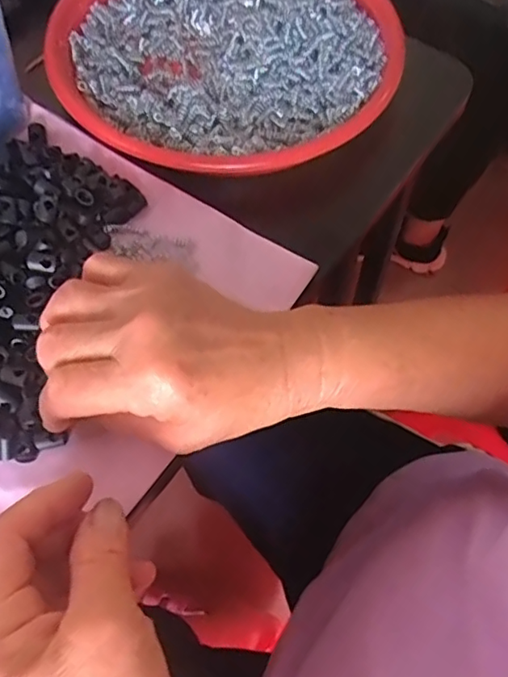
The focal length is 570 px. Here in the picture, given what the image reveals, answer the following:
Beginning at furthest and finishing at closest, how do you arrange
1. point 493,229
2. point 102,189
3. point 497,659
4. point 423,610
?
point 493,229 > point 102,189 > point 423,610 > point 497,659

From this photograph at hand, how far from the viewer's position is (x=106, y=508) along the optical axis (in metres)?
0.25

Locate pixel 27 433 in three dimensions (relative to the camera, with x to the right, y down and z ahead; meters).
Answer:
(-0.115, 0.049, 0.295)

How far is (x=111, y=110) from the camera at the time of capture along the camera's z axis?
0.40 meters

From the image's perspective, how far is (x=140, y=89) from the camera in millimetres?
409

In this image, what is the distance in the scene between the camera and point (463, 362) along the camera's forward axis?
0.995ft

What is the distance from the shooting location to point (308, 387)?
0.906ft

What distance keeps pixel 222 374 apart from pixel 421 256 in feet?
3.50

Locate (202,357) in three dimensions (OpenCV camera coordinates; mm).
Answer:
(-22, 8, 246)

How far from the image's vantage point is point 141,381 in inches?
9.28

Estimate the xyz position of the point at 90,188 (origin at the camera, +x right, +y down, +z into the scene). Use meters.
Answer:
(-0.100, -0.091, 0.367)

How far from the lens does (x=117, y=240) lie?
1.180ft

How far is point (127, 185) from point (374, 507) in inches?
11.52

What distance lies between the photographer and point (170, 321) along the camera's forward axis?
0.25 m

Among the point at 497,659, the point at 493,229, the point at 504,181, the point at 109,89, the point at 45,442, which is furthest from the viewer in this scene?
the point at 493,229

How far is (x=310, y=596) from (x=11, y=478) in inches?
8.41

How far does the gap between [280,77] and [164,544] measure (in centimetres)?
76.2

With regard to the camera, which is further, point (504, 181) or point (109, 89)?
point (504, 181)

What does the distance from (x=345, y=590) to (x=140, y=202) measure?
275mm

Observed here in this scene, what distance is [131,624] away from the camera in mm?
197

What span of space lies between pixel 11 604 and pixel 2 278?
0.19m

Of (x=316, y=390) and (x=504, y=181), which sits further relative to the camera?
(x=504, y=181)

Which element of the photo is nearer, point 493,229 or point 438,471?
point 438,471
